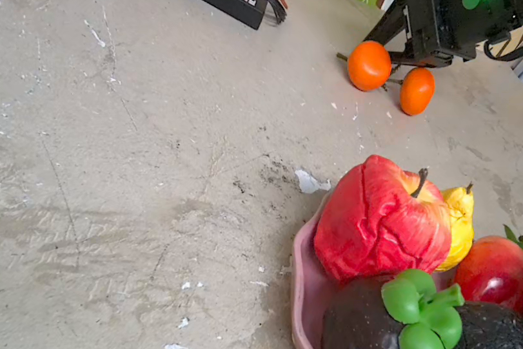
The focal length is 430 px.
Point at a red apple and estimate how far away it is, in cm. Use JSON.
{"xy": [497, 273], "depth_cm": 27.9}
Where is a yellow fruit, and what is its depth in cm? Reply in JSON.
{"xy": [462, 241], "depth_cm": 28.2}
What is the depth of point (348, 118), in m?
0.40
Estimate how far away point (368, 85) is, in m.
0.43
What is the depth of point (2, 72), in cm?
24.1
